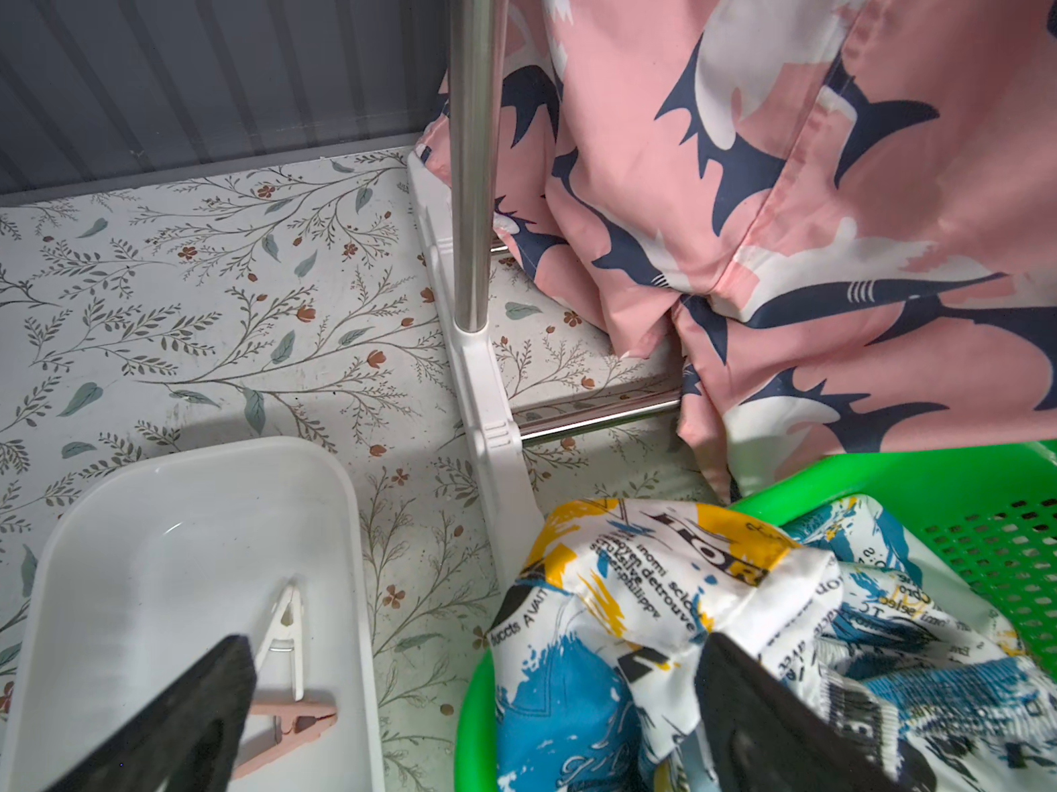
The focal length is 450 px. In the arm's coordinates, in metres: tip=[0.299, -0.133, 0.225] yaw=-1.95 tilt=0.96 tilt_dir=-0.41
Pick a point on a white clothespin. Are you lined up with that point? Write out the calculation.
White clothespin: pixel (282, 640)
Going straight down, the gripper lands at: (460, 659)
Gap right in the picture ≈ -0.108 m
Gap up in the picture ≈ 0.010 m
Picture right, in the arm's axes = (cos(yaw), sin(yaw)) = (cos(-1.95), sin(-1.95)) = (-0.370, -0.929)
Picture up, in the arm's axes = (-sin(yaw), cos(yaw)) = (0.929, -0.370)
Move = gap right × picture right + gap up × picture up = -0.108 × (-0.370, -0.929) + 0.010 × (0.929, -0.370) = (0.049, 0.097) m
Target = tip + move = (0.299, -0.133) + (0.049, 0.097) = (0.348, -0.036) m
Distance to move = √(0.049² + 0.097²) = 0.109 m
Lined up (within 0.02 m)? 0.109 ≥ 0.02, so no
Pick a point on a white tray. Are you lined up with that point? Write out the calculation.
White tray: pixel (175, 551)
Going straight down, the gripper lands at: (460, 659)
Gap right in the picture ≈ -0.187 m
Gap up in the picture ≈ 0.059 m
Picture right, in the arm's axes = (cos(yaw), sin(yaw)) = (cos(-1.95), sin(-1.95)) = (-0.370, -0.929)
Picture up, in the arm's axes = (-sin(yaw), cos(yaw)) = (0.929, -0.370)
Move = gap right × picture right + gap up × picture up = -0.187 × (-0.370, -0.929) + 0.059 × (0.929, -0.370) = (0.124, 0.152) m
Target = tip + move = (0.299, -0.133) + (0.124, 0.152) = (0.423, 0.019) m
Distance to move = √(0.124² + 0.152²) = 0.196 m
Lined up (within 0.02 m)? 0.196 ≥ 0.02, so no
